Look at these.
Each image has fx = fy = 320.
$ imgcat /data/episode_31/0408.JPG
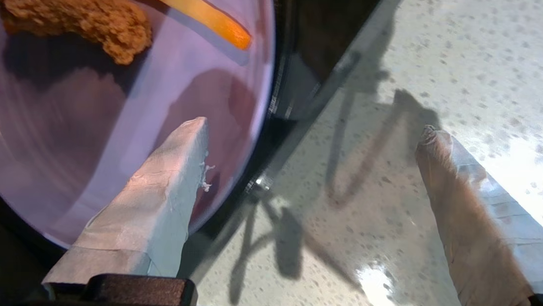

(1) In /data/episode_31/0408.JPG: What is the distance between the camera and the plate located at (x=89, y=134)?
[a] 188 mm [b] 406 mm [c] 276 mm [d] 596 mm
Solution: [a] 188 mm
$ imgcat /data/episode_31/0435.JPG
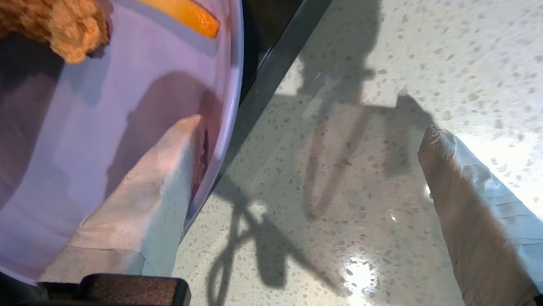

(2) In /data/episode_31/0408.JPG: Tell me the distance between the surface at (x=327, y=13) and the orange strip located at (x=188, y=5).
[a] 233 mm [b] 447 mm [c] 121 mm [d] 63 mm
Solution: [d] 63 mm
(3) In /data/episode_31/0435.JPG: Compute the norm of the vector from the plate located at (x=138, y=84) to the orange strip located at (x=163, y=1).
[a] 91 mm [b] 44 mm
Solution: [b] 44 mm
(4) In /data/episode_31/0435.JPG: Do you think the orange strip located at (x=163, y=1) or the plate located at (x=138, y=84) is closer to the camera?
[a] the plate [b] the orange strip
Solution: [b] the orange strip
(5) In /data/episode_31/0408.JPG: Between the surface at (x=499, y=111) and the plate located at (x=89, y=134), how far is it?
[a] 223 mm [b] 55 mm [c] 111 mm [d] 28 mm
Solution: [a] 223 mm
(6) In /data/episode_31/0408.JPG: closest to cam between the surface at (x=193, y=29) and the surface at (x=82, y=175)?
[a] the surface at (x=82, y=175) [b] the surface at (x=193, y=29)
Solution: [b] the surface at (x=193, y=29)
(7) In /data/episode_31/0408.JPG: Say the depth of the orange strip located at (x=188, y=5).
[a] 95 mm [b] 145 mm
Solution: [b] 145 mm
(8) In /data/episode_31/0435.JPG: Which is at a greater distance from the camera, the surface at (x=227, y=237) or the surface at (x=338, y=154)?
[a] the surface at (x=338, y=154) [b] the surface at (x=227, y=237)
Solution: [b] the surface at (x=227, y=237)
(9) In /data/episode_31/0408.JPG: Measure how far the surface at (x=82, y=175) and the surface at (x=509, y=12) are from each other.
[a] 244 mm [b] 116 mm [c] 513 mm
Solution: [a] 244 mm
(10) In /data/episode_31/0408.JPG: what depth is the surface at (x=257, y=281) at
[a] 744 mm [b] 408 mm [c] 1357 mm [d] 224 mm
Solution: [d] 224 mm
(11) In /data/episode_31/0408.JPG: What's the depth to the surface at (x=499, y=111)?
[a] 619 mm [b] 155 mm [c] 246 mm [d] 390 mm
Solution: [b] 155 mm
